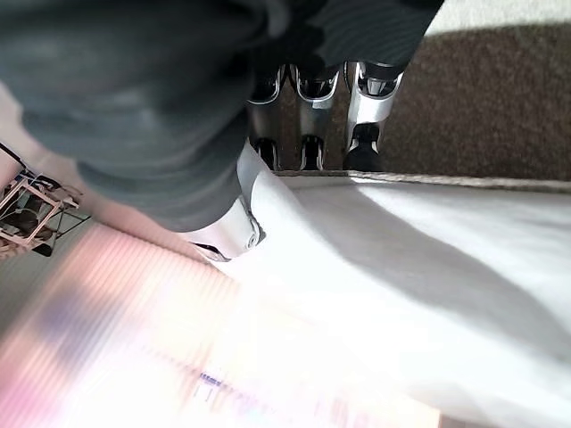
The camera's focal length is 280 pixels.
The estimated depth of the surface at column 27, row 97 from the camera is 99 mm.
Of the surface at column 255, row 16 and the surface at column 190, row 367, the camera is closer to the surface at column 255, row 16.
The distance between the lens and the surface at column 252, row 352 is 1384 mm.
